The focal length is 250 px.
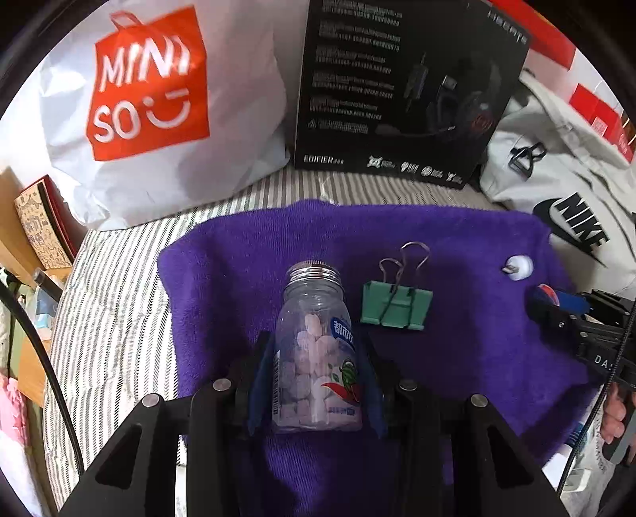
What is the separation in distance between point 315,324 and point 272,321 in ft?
0.175

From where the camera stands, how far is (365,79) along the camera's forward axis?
148mm

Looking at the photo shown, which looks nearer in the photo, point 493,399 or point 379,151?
point 493,399

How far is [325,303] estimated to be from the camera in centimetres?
10.2

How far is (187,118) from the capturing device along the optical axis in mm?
101

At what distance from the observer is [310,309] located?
0.099 metres

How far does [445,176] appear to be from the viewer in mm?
236

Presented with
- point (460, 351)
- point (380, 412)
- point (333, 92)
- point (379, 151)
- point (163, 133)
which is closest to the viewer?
point (380, 412)

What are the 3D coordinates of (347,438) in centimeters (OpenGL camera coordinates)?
(1.7, -8.6, -10.8)

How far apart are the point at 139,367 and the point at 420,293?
0.604ft

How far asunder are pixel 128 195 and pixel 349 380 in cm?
18.9

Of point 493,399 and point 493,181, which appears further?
point 493,181

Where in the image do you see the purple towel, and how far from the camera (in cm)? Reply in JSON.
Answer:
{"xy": [457, 350], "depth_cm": 13.9}

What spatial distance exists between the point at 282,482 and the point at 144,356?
113 millimetres

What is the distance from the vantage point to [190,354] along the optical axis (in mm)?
98

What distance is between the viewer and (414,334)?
0.471 ft

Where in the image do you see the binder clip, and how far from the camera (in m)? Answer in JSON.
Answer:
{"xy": [395, 306], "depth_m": 0.139}

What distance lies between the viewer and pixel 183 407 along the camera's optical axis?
6.8cm

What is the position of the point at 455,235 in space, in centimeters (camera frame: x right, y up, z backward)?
(11.7, 3.4, -17.6)

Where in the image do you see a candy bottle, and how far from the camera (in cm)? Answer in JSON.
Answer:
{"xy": [316, 350], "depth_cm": 8.7}
